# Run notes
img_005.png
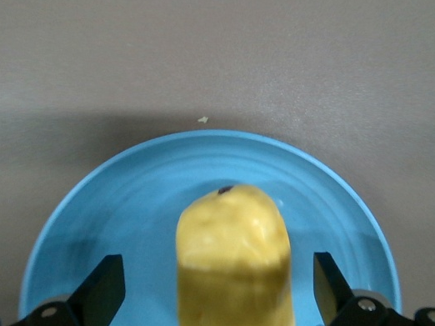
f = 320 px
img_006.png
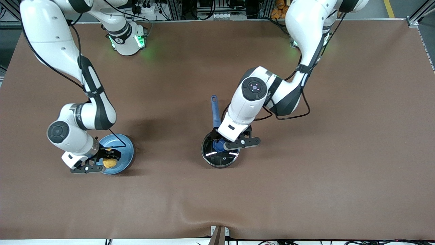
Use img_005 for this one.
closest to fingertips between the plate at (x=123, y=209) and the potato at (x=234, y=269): The potato.
